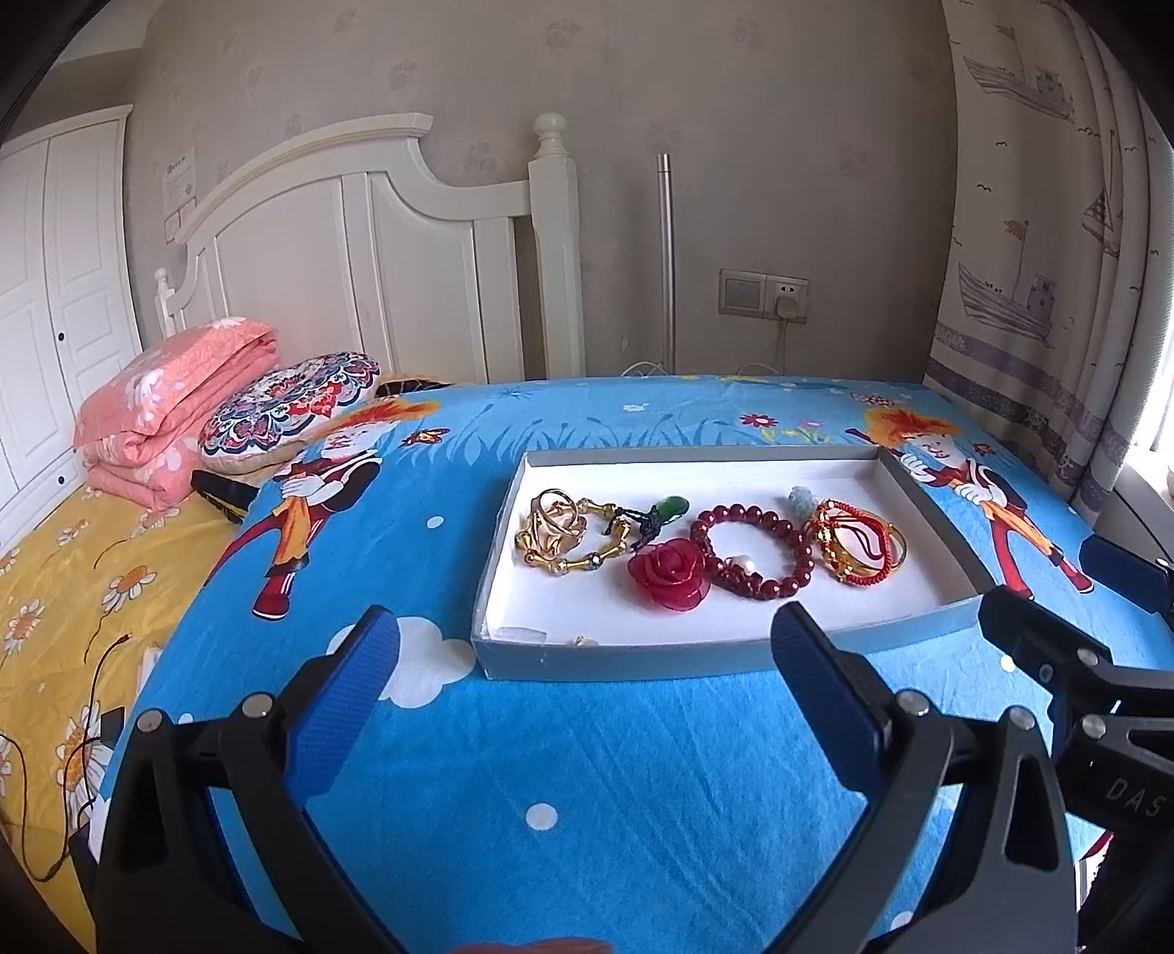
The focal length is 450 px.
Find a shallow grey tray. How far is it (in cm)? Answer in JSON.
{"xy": [624, 665], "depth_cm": 19.5}
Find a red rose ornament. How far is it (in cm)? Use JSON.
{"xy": [668, 574], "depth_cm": 23.3}
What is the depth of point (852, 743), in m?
0.064
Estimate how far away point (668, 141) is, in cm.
65.1
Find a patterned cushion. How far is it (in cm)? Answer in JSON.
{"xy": [294, 401], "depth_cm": 60.8}
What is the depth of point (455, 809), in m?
0.149
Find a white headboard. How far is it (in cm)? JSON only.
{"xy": [353, 265], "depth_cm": 84.5}
